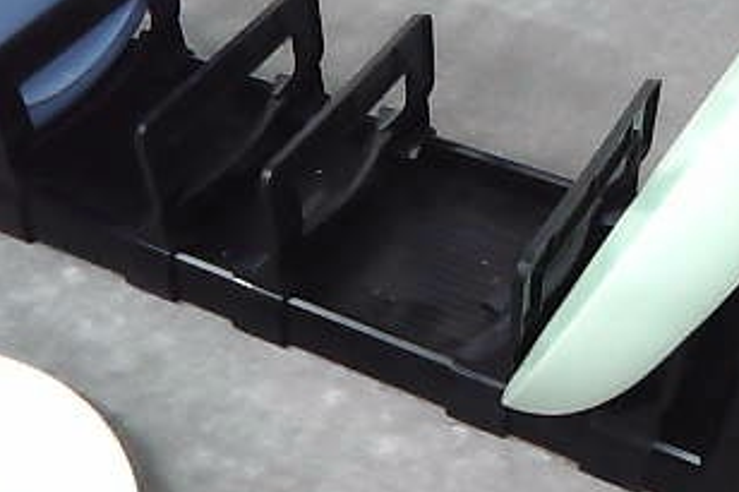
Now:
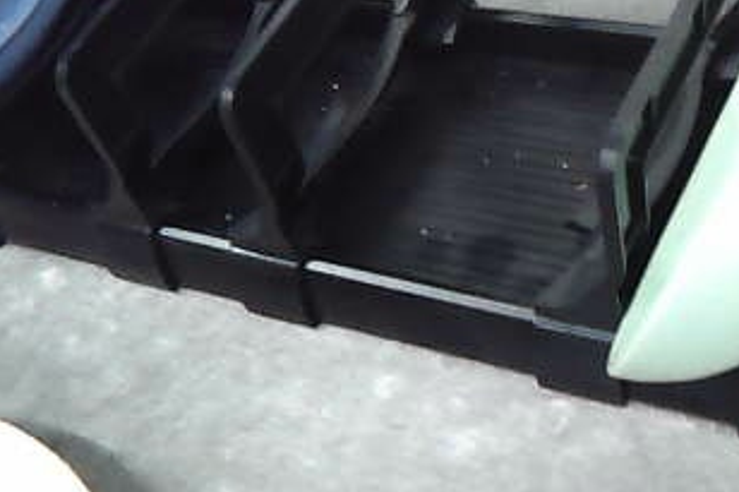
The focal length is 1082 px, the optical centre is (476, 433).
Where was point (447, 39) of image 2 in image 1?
[411, 155]
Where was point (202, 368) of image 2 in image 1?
[191, 362]
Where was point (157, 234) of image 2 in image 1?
[173, 257]
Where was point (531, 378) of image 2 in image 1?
[441, 408]
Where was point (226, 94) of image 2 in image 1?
[266, 172]
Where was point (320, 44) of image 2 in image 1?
[331, 149]
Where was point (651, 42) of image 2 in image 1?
[561, 190]
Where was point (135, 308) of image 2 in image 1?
[141, 309]
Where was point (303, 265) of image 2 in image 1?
[286, 300]
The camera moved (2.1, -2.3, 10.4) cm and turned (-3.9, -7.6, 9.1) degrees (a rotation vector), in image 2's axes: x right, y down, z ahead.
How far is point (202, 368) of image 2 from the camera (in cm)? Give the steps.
Same point in image 1: (191, 362)
Lens distortion: small
With the camera's turn undone = (191, 362) rotated by (3.9, 7.6, -9.1) degrees = (325, 325)
Parallax in x = 325 − 202 = 123 px
Pixels from centre = 325 − 476 = -151 px
Depth = (focal length × move right − pixels from centre × move ahead) / parallax = (1082 × 2.1 − (-151) × 10.4) / 123 = (2272.2 − (-1570.4)) / 123 = 3842.6 / 123 = 31.2 cm
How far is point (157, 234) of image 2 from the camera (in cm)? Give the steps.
Same point in image 1: (173, 257)
Lens distortion: small
With the camera's turn undone = (173, 257) rotated by (3.9, 7.6, -9.1) degrees = (291, 225)
Parallax in x = 291 − 157 = 134 px
Pixels from centre = 291 − 476 = -185 px
Depth = (focal length × move right − pixels from centre × move ahead) / parallax = (1082 × 2.1 − (-185) × 10.4) / 134 = (2272.2 − (-1924)) / 134 = 4196.2 / 134 = 31.3 cm
